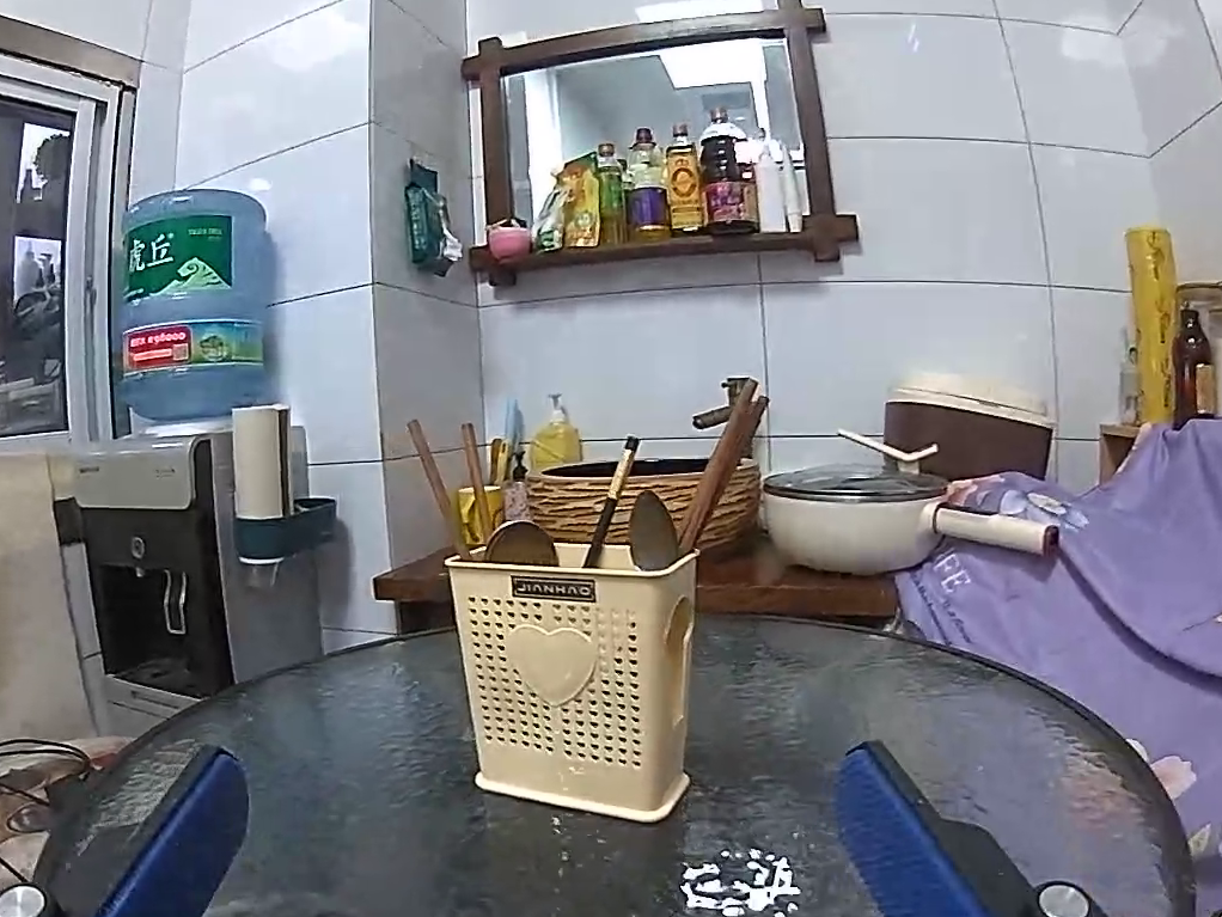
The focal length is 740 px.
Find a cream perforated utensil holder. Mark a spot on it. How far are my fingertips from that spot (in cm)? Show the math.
Where the fingertips would meet: at (543, 738), depth ≈ 12.9 cm
Cream perforated utensil holder: at (575, 656), depth ≈ 41.5 cm
Ahead = object depth - fingertip depth = 41.5 - 12.9 = 28.6 cm
Right of the fingertips ≈ 2.0 cm
Down from the fingertips ≈ 3.2 cm
Total distance = sqrt(ahead^2 + right^2 + down^2) = sqrt(28.6^2 + 2.0^2 + 3.2^2) = 28.8 cm
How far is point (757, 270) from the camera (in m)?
1.32
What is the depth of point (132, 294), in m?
1.03
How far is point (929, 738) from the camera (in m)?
0.48
